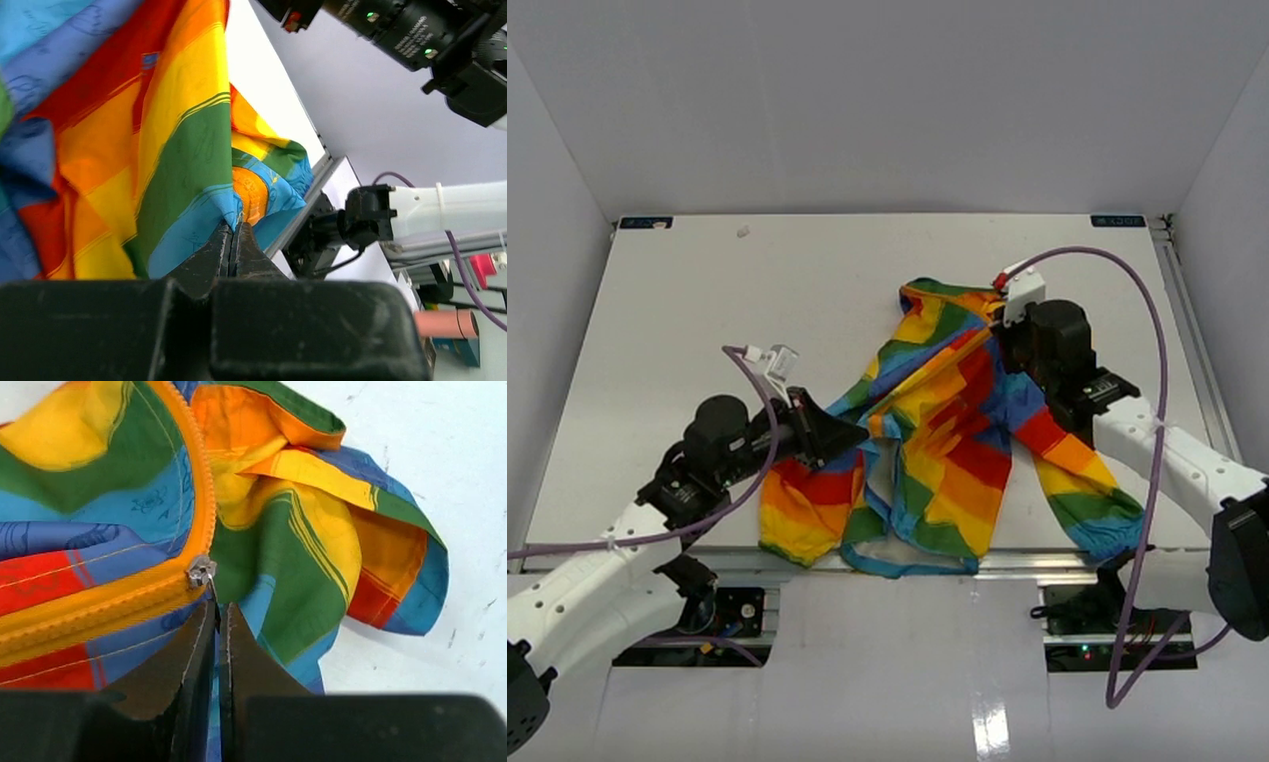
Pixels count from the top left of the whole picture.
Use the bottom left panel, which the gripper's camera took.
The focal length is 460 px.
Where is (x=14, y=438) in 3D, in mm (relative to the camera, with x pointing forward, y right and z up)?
(274, -148, 82)

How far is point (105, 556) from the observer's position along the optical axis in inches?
8.11

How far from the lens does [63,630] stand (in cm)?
15.7

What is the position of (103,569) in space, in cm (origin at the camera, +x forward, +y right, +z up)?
(20.0, -6.7, 0.1)

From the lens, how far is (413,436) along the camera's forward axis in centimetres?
37.2

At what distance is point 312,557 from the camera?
26.5 centimetres

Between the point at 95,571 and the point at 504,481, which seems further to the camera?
the point at 504,481

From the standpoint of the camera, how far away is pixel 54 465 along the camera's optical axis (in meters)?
0.264

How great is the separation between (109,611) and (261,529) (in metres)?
0.135

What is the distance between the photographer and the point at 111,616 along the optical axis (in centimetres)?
15.8

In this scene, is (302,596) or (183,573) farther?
(302,596)

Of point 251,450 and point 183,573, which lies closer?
point 183,573

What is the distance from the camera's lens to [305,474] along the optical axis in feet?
0.938

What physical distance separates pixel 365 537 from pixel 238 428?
110 millimetres

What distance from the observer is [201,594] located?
159 mm

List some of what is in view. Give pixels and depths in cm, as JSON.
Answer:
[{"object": "orange zipper", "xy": [41, 616], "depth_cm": 15.9}]

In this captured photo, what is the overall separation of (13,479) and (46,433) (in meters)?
0.044

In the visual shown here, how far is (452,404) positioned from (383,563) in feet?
0.619
